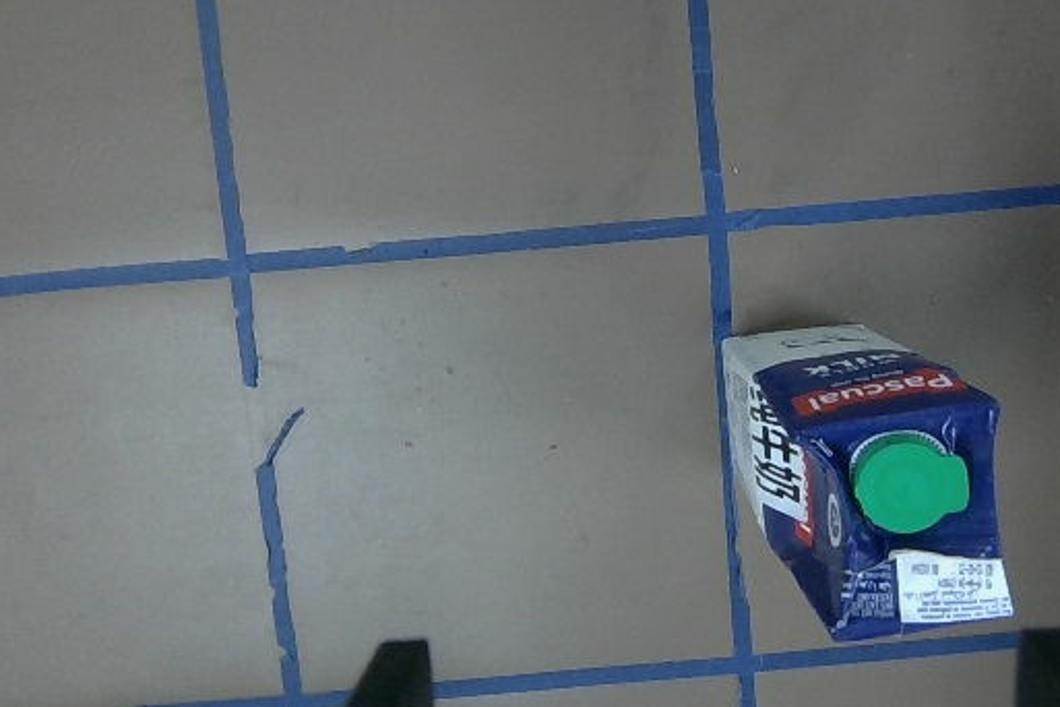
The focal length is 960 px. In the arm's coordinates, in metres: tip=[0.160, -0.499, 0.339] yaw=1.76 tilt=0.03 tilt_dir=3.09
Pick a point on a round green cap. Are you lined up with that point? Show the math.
Round green cap: pixel (912, 482)
Spot straight below the gripper: (667, 377)
Offset right in the image ≈ 0.074 m
Offset up in the image ≈ -0.008 m
Image right, in the arm's axes = (cos(yaw), sin(yaw)) = (cos(1.76), sin(1.76)) = (-0.188, 0.982)
Image up, in the arm's axes = (-sin(yaw), cos(yaw)) = (-0.982, -0.188)
Move = offset right · image right + offset up · image up = 0.074 · (-0.188, 0.982) + (-0.008) · (-0.982, -0.188) = (-0.006, 0.074) m
Goal = tip + move = (0.160, -0.499) + (-0.006, 0.074) = (0.154, -0.425) m
Distance to move = √((-0.006)² + 0.074²) = 0.074 m
Lined up (within 0.02 m)? 0.074 ≥ 0.02, so no
